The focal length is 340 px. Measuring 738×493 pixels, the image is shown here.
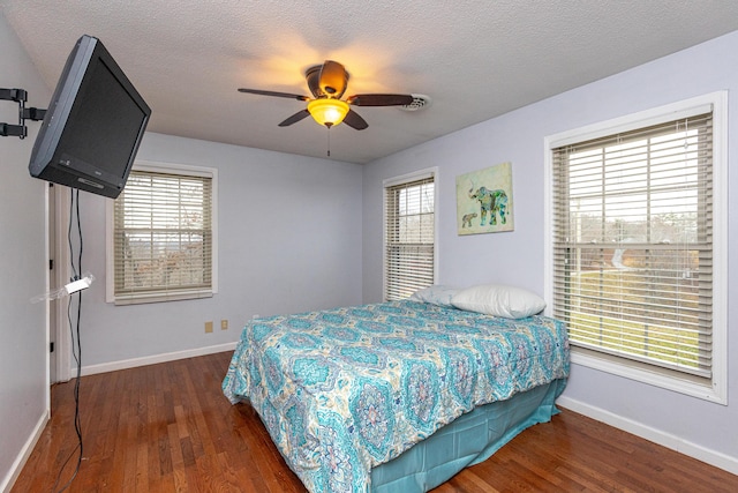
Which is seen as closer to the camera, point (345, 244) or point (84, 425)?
point (84, 425)

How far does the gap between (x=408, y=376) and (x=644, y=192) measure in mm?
2000

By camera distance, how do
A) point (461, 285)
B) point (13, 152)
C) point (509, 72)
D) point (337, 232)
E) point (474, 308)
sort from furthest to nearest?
point (337, 232)
point (461, 285)
point (474, 308)
point (509, 72)
point (13, 152)

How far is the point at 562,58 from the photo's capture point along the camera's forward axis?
2.16 m

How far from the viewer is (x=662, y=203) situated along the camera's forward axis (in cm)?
219

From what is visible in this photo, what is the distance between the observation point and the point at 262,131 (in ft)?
11.6

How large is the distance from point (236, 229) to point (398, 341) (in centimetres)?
275

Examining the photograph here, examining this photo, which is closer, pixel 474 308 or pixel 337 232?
pixel 474 308

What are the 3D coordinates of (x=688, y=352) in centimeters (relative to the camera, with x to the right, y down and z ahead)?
(196, 65, 209)

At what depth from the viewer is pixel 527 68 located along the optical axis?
229 centimetres

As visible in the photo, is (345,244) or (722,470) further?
(345,244)

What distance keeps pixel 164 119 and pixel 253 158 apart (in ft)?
3.62

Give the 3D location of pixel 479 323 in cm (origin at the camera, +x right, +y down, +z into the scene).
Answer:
(81, 57, 249)

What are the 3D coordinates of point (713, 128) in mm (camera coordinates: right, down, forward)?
(1981, -677, 1962)

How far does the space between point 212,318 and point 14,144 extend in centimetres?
252

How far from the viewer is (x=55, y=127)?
1080 mm

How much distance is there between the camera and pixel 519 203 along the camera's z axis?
9.62 feet

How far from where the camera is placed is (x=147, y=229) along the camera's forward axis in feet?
11.8

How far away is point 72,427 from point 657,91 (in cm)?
450

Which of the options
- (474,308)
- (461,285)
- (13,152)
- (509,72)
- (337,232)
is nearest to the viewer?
(13,152)

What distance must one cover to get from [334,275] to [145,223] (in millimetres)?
2336

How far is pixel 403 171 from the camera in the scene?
4281 mm

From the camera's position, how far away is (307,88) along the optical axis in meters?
2.57
